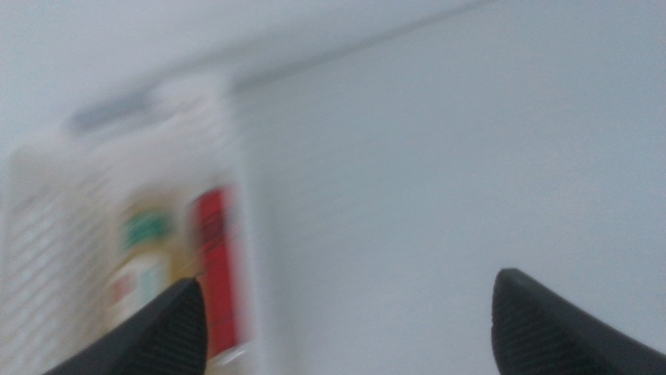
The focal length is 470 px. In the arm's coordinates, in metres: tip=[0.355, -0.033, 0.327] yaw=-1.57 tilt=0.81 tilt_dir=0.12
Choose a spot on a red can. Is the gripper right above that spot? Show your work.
Red can: pixel (215, 265)
Going straight down, the gripper lands at: (396, 369)
Offset right in the picture ≈ -0.147 m
Offset up in the picture ≈ 0.089 m
Picture right, in the arm's axes = (cos(yaw), sin(yaw)) = (cos(-1.57), sin(-1.57)) = (0.001, -1.000)
Picture up, in the arm's axes = (-sin(yaw), cos(yaw)) = (1.000, 0.001)
Move = offset right · picture right + offset up · picture up = -0.147 · (0.001, -1.000) + 0.089 · (1.000, 0.001) = (0.089, 0.147) m
Target = tip + move = (0.355, -0.033) + (0.089, 0.147) = (0.444, 0.114) m
Distance to move = √(0.089² + 0.147²) = 0.172 m
Lined up (within 0.02 m)? 0.172 ≥ 0.02, so no
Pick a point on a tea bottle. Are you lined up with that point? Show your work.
Tea bottle: pixel (141, 265)
Going straight down, the gripper lands at: (396, 369)
Offset right in the picture ≈ -0.220 m
Offset up in the picture ≈ 0.096 m
Picture right, in the arm's axes = (cos(yaw), sin(yaw)) = (cos(-1.57), sin(-1.57)) = (0.001, -1.000)
Picture up, in the arm's axes = (-sin(yaw), cos(yaw)) = (1.000, 0.001)
Move = offset right · picture right + offset up · picture up = -0.220 · (0.001, -1.000) + 0.096 · (1.000, 0.001) = (0.096, 0.220) m
Target = tip + move = (0.355, -0.033) + (0.096, 0.220) = (0.451, 0.187) m
Distance to move = √(0.096² + 0.220²) = 0.240 m
Lined up (within 0.02 m)? 0.240 ≥ 0.02, so no
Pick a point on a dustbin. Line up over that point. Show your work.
Dustbin: pixel (61, 208)
Going straight down, the gripper lands at: (396, 369)
Offset right in the picture ≈ -0.273 m
Offset up in the picture ≈ 0.139 m
Picture right, in the arm's axes = (cos(yaw), sin(yaw)) = (cos(-1.57), sin(-1.57)) = (0.001, -1.000)
Picture up, in the arm's axes = (-sin(yaw), cos(yaw)) = (1.000, 0.001)
Move = offset right · picture right + offset up · picture up = -0.273 · (0.001, -1.000) + 0.139 · (1.000, 0.001) = (0.139, 0.273) m
Target = tip + move = (0.355, -0.033) + (0.139, 0.273) = (0.494, 0.240) m
Distance to move = √(0.139² + 0.273²) = 0.306 m
Already lined up (within 0.02 m)? 0.306 ≥ 0.02, so no
